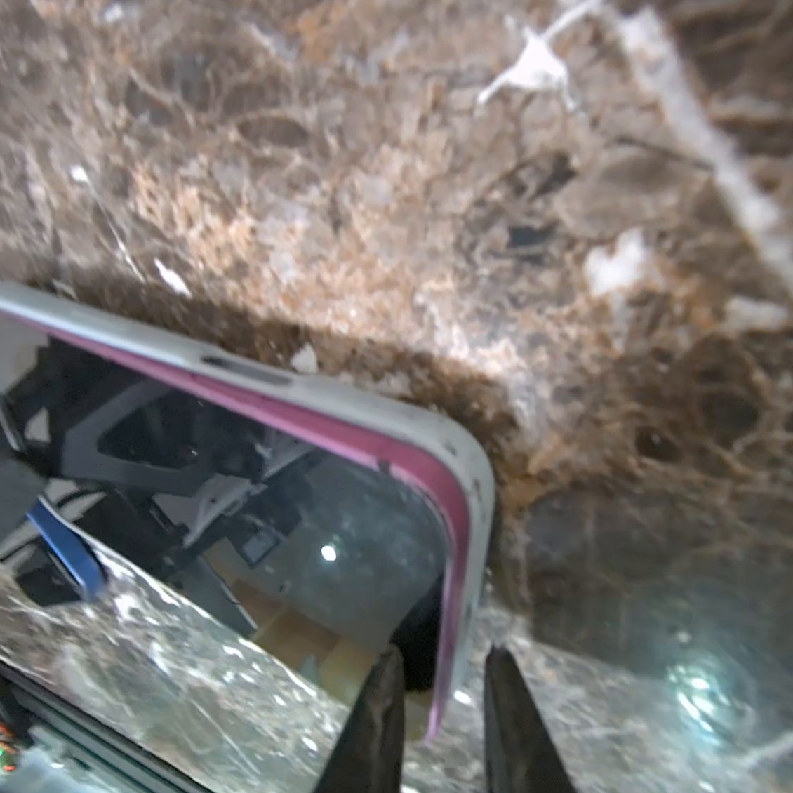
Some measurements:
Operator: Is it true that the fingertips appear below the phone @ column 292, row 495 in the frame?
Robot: yes
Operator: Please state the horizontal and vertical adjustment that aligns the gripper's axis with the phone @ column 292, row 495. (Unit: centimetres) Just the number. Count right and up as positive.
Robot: [-3.2, 2.4]
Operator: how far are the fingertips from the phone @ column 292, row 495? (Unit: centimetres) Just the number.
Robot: 4.7
